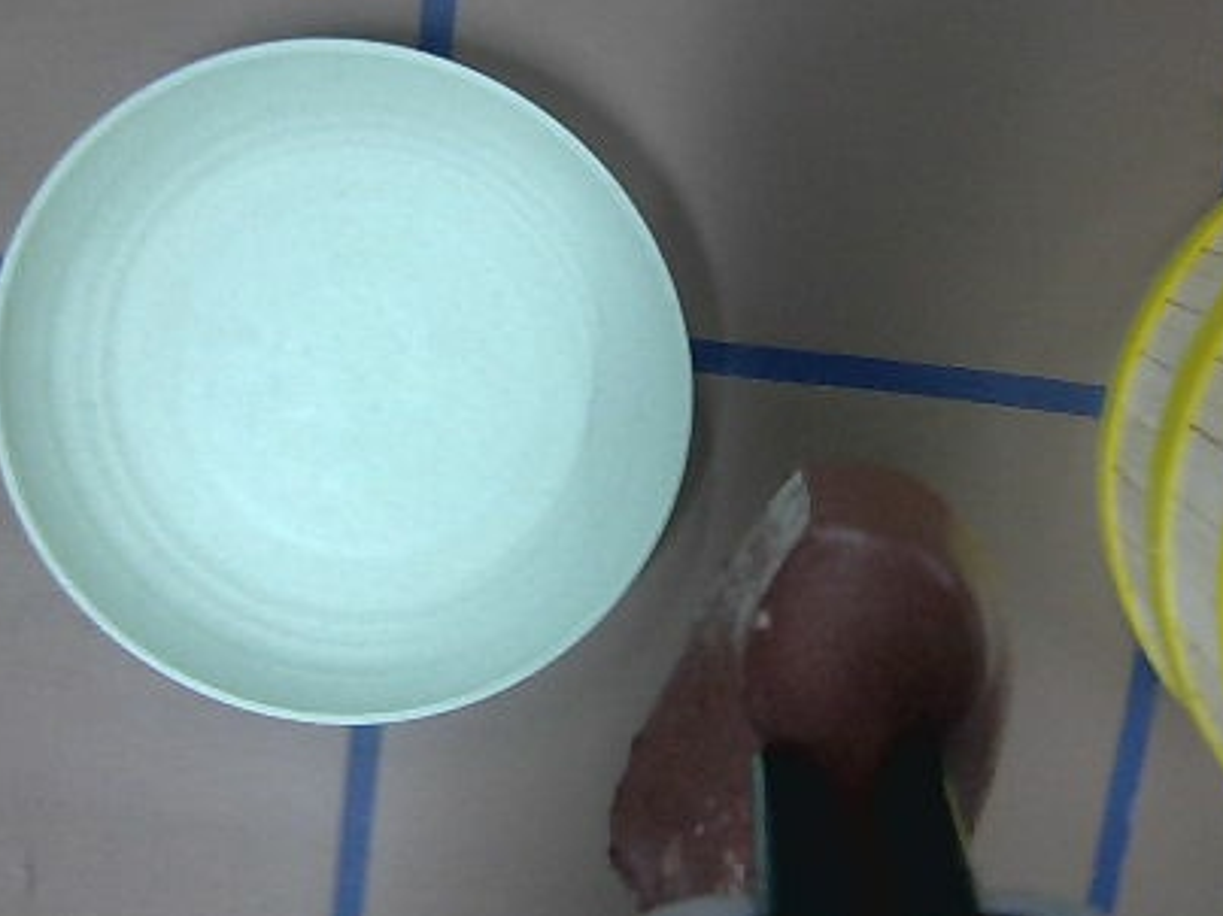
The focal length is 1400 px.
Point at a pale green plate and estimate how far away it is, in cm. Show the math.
Location: (341, 383)
Opposite edges: (339, 40), (339, 720)
Apparent size = 720 - 40 = 680 px
Physical size ~ 20.0 cm
Depth = focal length * physical size / apparent size = 1400 * 20.0 / 680 = 41.2 cm
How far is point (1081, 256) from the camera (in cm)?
42.4
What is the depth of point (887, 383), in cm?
42.9
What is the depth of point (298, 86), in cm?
39.9
